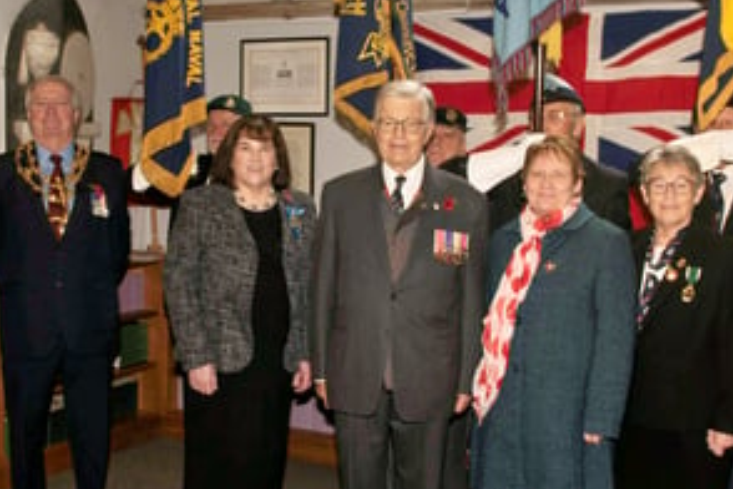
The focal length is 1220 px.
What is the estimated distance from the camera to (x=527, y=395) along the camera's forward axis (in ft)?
10.5

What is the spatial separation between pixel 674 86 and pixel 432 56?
109cm

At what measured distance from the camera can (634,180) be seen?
12.7 feet

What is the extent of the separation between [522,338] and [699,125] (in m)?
1.13

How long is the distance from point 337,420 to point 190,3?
73.3 inches

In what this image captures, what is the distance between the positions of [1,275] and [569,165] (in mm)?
2020

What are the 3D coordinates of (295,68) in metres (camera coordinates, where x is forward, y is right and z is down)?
(5.84, -0.34, -0.85)

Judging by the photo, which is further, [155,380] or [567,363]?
[155,380]

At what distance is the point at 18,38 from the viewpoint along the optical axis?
5.39 meters

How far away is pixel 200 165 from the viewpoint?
193 inches

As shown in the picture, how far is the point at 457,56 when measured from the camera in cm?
547

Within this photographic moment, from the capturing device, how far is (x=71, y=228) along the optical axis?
4105 mm

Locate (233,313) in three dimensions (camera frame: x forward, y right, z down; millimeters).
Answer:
(3471, -384, 197)

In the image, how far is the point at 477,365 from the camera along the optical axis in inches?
130

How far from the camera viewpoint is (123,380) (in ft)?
18.6

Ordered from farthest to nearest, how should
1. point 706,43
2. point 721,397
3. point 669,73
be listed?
point 669,73, point 706,43, point 721,397

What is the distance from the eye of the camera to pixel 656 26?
505cm

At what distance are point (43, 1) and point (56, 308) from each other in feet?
6.61

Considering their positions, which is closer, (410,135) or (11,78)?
(410,135)

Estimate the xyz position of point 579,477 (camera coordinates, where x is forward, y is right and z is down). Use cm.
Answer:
(315, 55, 60)

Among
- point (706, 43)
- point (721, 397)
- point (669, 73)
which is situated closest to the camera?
point (721, 397)

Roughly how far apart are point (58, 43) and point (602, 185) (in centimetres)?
289

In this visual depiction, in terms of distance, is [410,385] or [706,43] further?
[706,43]
